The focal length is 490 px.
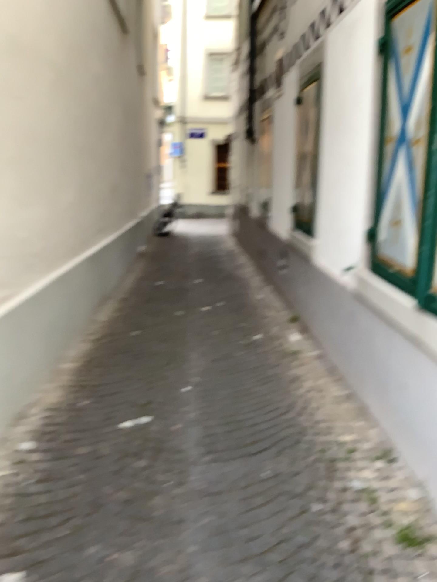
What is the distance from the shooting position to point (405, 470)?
7.87 ft

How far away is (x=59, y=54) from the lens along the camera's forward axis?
369 cm

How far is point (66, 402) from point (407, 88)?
2660 millimetres

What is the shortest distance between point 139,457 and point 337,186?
7.68 feet

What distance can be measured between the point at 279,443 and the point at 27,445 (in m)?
1.37

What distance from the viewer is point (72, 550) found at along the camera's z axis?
1.95m

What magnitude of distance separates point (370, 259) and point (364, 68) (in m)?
1.16

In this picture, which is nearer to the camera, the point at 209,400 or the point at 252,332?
the point at 209,400

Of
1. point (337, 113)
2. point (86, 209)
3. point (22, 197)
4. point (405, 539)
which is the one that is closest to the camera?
point (405, 539)

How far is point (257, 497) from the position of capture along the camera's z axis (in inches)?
91.0

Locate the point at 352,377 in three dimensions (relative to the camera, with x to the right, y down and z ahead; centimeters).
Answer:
(88, 58, 324)

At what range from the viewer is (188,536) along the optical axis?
206 centimetres

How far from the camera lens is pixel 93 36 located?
15.6 feet

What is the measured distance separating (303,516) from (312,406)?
3.55ft

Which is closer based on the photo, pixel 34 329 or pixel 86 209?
pixel 34 329

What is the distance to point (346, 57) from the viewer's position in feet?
11.2

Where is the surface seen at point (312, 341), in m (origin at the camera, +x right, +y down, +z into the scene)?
(0.84, 0.47, 4.47)

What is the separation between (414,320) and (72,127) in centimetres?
320

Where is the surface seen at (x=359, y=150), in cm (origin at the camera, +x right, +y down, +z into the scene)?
(88, -87, 308)

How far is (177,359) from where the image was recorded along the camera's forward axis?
4074 millimetres

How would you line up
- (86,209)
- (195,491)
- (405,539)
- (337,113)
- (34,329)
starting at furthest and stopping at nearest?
(86,209) → (337,113) → (34,329) → (195,491) → (405,539)

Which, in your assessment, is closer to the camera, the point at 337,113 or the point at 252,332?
the point at 337,113

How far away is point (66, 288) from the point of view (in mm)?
3969
